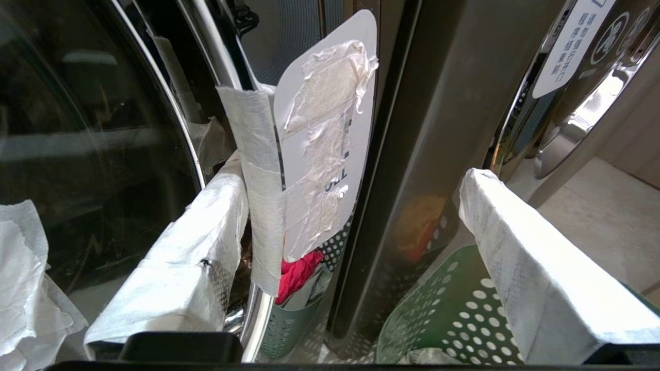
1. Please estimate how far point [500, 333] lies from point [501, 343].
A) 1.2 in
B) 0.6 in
B) 0.6 in
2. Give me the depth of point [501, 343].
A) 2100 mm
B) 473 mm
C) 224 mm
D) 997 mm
B) 473 mm
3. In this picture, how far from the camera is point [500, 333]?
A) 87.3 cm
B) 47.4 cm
B) 47.4 cm
